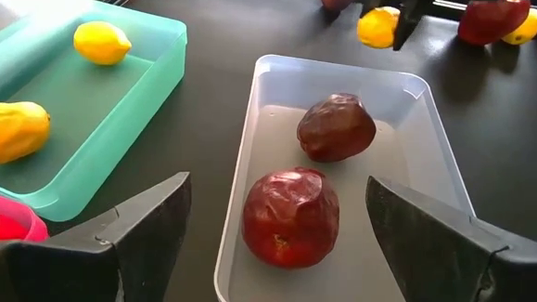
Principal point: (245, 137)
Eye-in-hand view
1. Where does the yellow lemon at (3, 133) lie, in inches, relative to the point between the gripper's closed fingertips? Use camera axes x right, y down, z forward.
-8.9, -0.9, 6.1
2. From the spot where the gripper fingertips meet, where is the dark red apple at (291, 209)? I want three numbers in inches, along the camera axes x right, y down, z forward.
0.8, 1.1, 3.5
